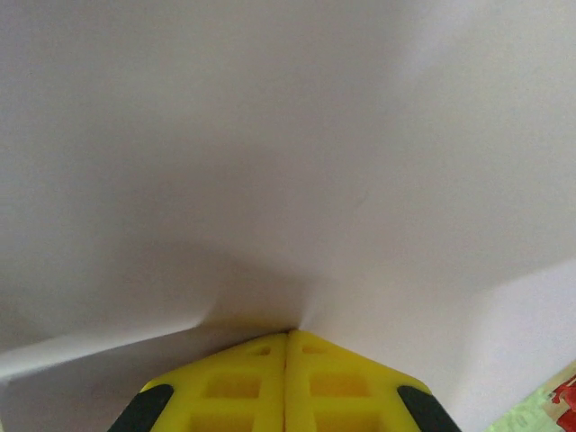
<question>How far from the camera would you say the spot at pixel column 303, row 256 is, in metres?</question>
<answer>I'd say 0.08 m.</answer>
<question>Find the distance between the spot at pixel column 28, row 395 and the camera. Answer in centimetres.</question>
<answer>About 7 cm from the camera.</answer>
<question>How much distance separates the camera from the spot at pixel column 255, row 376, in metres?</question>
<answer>Roughly 0.07 m from the viewpoint.</answer>
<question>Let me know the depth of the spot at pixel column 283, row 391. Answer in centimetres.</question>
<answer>About 6 cm.</answer>
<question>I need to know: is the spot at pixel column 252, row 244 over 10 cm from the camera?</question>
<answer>No.</answer>
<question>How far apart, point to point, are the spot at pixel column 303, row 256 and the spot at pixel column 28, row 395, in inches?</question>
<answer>Around 2 in, point to point.</answer>
